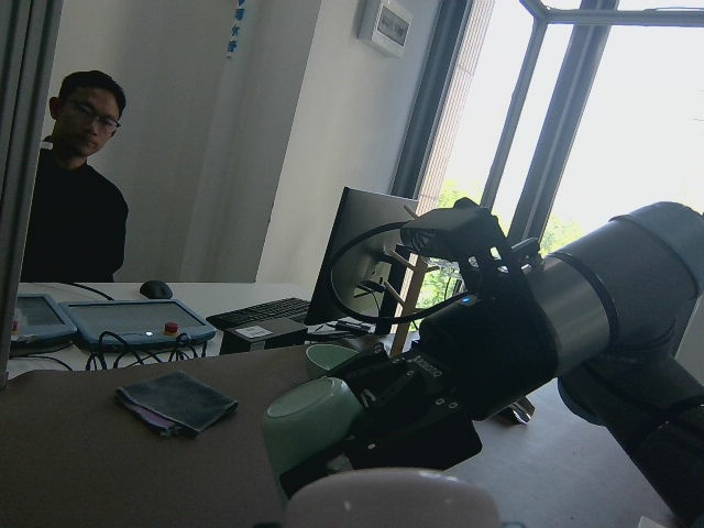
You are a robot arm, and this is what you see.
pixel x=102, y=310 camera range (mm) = 1200
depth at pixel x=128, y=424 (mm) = 650
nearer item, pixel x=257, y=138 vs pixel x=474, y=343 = pixel x=474, y=343
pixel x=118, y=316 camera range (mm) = 1187
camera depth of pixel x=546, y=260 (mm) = 370
